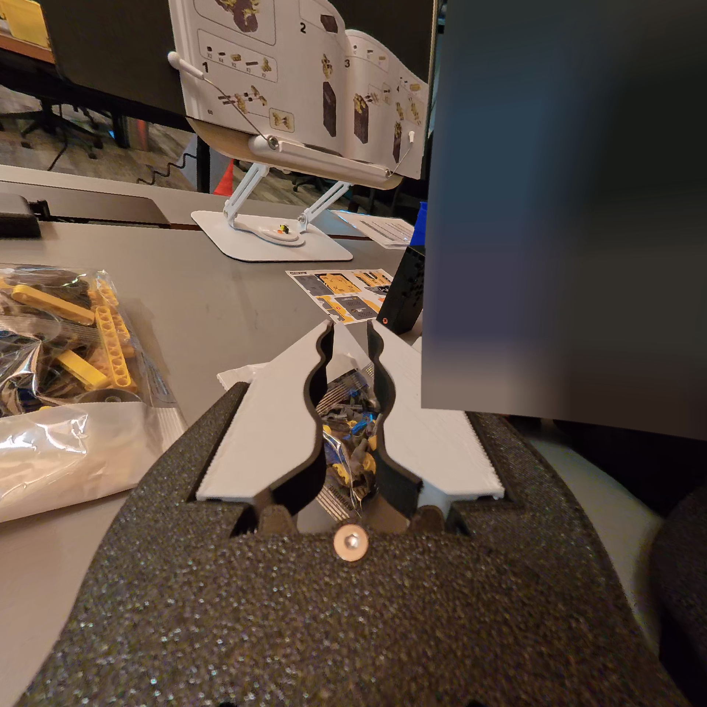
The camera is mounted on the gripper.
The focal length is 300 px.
Compared with the wheel at (110, 396), the sticker sheet at (344, 291) is farther from the lens by 24.2 cm.
Measured in 3D, the distance from the black block at (405, 294) to the wheel at (110, 396) is 26.0 cm.
The range from the camera to the instruction booklet at (306, 76) is 30.7 cm.
Looking through the camera, the white stand at (267, 245) is about 44.6 cm away.
Measured from the camera, the farther of the surface at (46, 123) and the surface at (424, 545) is the surface at (46, 123).
The vector from the white stand at (267, 245) to the surface at (550, 486) has a length of 46.0 cm.
From where the picture was taken, the black block at (405, 294) is about 31.7 cm away.
